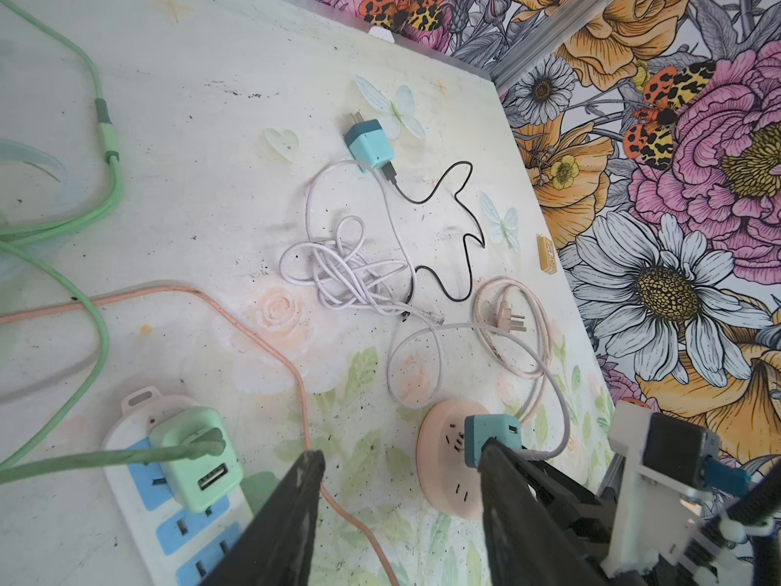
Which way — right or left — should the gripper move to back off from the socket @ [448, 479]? Left
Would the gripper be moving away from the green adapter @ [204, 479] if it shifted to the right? Yes
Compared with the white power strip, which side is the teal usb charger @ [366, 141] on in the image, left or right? Right
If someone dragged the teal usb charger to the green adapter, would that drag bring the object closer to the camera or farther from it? Closer
